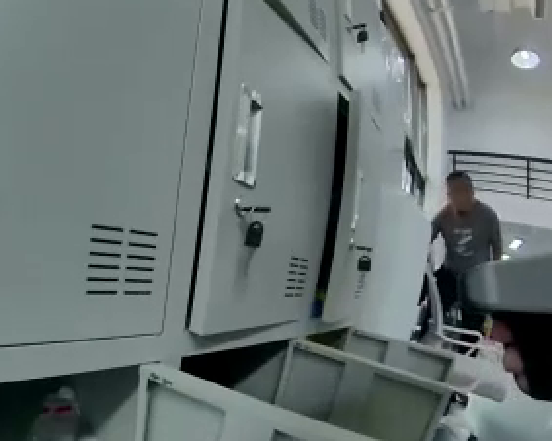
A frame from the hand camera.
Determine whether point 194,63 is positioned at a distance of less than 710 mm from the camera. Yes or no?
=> yes
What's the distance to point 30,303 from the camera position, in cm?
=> roughly 15.8 cm
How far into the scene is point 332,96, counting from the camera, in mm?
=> roughly 561 mm
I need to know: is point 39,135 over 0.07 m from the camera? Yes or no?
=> yes
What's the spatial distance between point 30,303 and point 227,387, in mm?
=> roughly 501 mm
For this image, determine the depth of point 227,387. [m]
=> roughly 0.552 m
